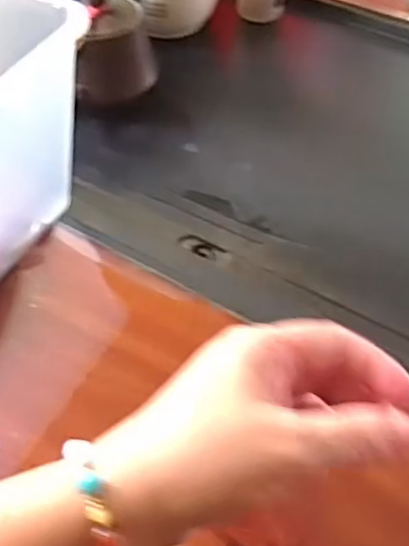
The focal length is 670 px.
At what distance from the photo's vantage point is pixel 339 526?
1.127 ft

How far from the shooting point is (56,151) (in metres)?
0.469

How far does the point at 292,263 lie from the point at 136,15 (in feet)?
0.848

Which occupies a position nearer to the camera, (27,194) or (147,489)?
(147,489)

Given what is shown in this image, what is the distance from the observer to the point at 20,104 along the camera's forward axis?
15.88 inches

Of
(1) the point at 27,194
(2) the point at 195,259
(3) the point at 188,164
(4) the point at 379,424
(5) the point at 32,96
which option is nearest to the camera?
(4) the point at 379,424

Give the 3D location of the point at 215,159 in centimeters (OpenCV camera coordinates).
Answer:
(0.9, -9.4, 57.5)

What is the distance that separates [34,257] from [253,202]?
0.176 meters

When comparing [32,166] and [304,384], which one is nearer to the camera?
[304,384]

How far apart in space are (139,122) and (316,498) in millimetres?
378

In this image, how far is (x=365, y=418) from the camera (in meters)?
0.257

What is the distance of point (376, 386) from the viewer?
0.286m

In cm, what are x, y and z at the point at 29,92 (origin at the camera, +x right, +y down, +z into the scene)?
(-10.4, -10.6, 40.7)

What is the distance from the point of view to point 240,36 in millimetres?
749

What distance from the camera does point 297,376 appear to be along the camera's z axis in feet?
0.916

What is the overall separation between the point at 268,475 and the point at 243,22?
605 mm

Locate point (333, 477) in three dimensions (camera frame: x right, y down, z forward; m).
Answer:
(0.070, 0.111, 0.358)

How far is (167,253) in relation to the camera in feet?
1.669

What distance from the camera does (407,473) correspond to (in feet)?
1.204

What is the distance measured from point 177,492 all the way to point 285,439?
43mm

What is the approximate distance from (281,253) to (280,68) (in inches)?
13.14

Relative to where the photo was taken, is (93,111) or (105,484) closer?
(105,484)

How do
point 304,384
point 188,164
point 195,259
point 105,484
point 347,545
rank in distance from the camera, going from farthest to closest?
point 188,164 > point 195,259 > point 347,545 > point 304,384 > point 105,484
